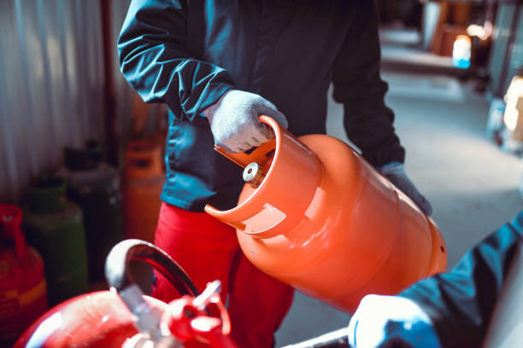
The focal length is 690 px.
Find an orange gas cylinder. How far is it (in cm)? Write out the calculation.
Position in the image: (330, 220)
Edge pixels: (219, 150), (439, 271)
Apparent size = √((439 - 219)² + (271 - 150)²) = 251 px
Actual size ≈ 49.6 cm
Depth = focal length · actual size / apparent size = 690 · 49.6 / 251 = 136.4 cm
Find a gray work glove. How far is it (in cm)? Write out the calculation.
Position in the image: (242, 120)
Edge pixels: (208, 122), (285, 118)
Apparent size = √((285 - 208)² + (122 - 118)²) = 77 px
Actual size ≈ 14.9 cm
Depth = focal length · actual size / apparent size = 690 · 14.9 / 77 = 133.5 cm
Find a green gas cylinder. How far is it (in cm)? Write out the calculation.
Position in the image: (95, 202)
Edge pixels: (86, 144), (103, 279)
Apparent size = √((103 - 86)² + (279 - 144)²) = 136 px
Actual size ≈ 48.0 cm
Depth = focal length · actual size / apparent size = 690 · 48.0 / 136 = 243.5 cm
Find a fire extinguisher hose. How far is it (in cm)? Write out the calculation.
Position in the image: (149, 257)
Edge pixels: (107, 257), (195, 286)
Apparent size = √((195 - 107)² + (286 - 257)²) = 93 px
Actual size ≈ 15.1 cm
Depth = focal length · actual size / apparent size = 690 · 15.1 / 93 = 112.0 cm
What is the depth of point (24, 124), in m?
2.36
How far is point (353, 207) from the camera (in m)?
1.34
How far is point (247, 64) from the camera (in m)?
1.52
